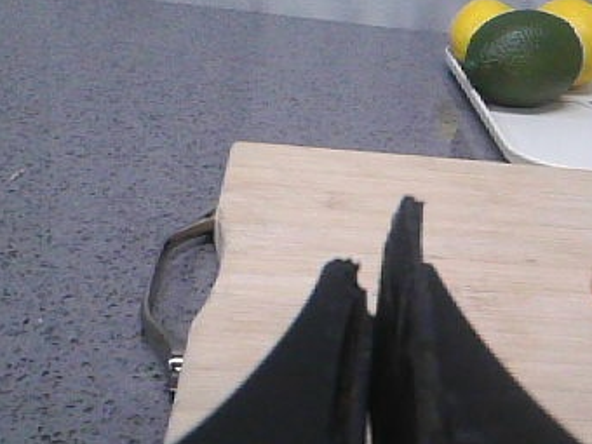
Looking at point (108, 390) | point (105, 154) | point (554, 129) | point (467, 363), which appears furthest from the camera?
point (554, 129)

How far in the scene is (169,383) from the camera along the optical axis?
0.870ft

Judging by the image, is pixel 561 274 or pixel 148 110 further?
pixel 148 110

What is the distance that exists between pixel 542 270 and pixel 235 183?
0.440 feet

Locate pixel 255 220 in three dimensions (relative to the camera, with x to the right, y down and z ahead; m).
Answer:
(-0.016, -0.001, 0.340)

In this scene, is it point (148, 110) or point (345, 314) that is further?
point (148, 110)

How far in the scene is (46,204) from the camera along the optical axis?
1.229 feet

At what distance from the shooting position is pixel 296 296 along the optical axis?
291 millimetres

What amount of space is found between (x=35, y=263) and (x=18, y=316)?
0.114 ft

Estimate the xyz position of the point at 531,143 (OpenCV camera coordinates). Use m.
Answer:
(0.140, -0.046, 0.495)

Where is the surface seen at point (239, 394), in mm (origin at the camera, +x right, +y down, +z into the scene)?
(-5, 16, 82)

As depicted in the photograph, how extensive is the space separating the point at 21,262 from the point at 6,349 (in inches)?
2.15

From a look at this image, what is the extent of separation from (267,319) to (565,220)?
157mm

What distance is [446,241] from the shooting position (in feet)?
1.101

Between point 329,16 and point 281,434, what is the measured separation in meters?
0.715

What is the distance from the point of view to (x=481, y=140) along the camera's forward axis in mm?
500

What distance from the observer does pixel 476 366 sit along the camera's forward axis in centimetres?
8.7

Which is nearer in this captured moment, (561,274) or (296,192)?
(561,274)

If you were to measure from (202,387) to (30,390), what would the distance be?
0.180 ft

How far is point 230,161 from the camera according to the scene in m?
0.394

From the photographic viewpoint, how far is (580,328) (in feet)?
0.943

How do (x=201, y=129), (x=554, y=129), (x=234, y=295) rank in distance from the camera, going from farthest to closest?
(x=554, y=129) → (x=201, y=129) → (x=234, y=295)

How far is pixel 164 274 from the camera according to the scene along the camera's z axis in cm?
33.0
